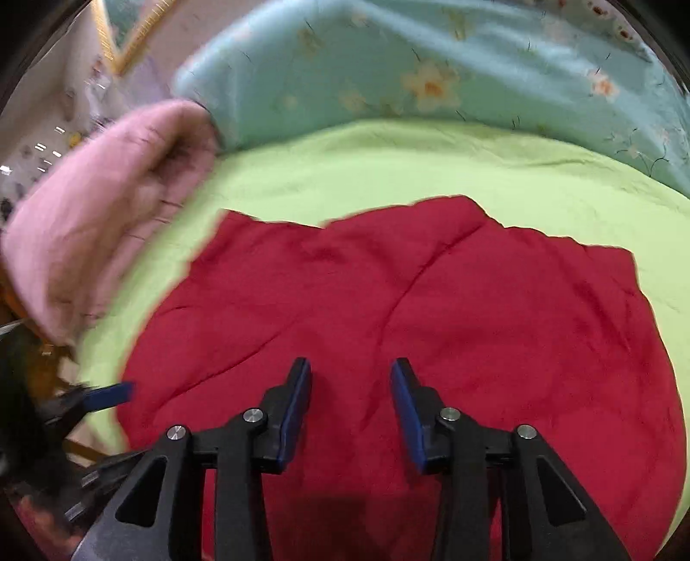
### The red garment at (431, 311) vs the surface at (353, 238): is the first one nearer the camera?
Yep.

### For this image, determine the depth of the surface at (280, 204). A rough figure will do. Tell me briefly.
It's about 41 cm away.

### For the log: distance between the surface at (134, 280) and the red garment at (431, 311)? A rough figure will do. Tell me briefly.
Just about 60 cm.

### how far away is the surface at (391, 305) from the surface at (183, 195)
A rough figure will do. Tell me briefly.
It's about 67 cm.

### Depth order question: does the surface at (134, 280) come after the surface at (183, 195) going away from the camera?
Nope.

